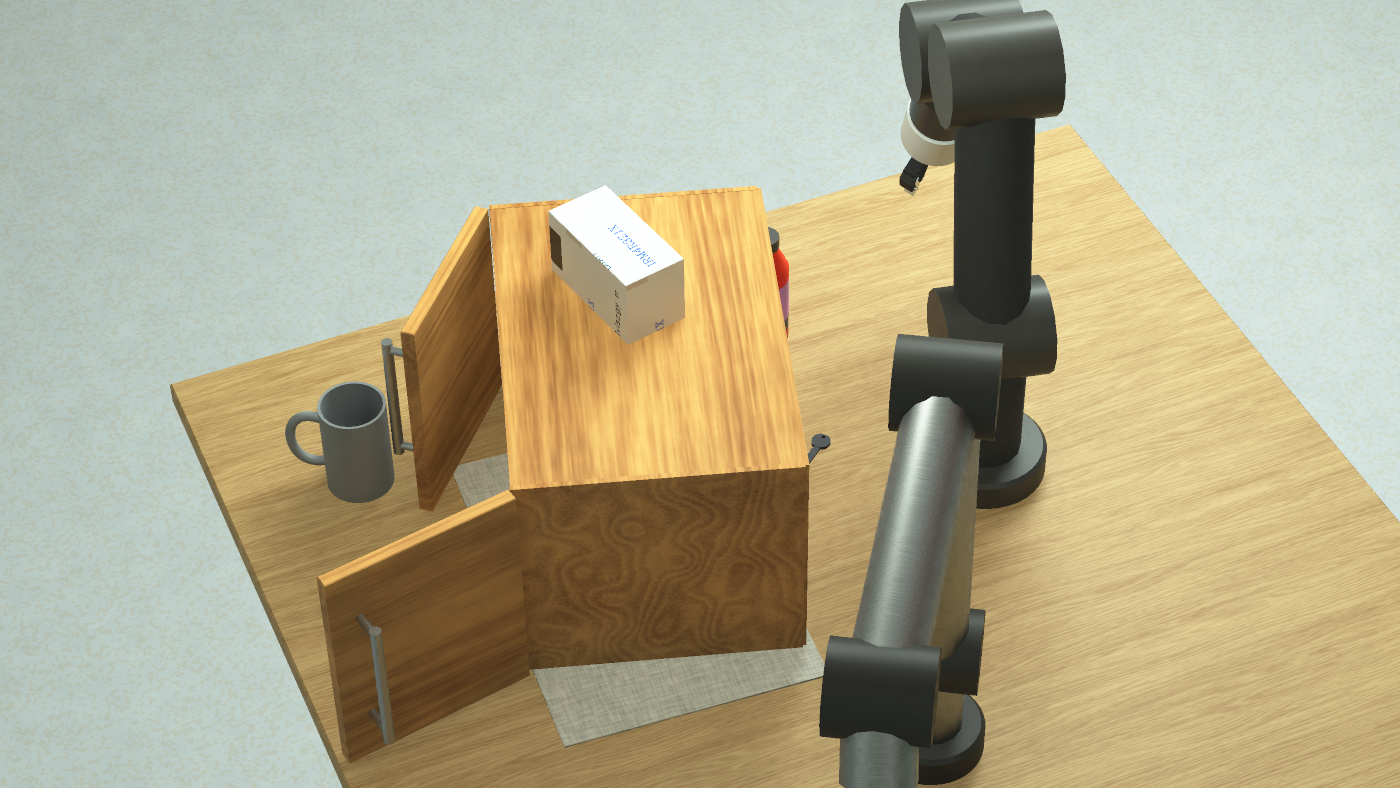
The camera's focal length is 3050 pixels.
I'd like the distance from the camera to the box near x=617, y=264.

Around 2.81 metres.

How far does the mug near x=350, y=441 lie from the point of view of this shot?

The depth is 2.98 metres.

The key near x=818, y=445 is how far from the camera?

The depth is 3.08 metres.

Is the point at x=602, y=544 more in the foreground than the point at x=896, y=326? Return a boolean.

true

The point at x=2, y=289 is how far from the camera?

It's about 4.51 metres away.

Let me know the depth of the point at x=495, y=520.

About 2.70 metres from the camera.

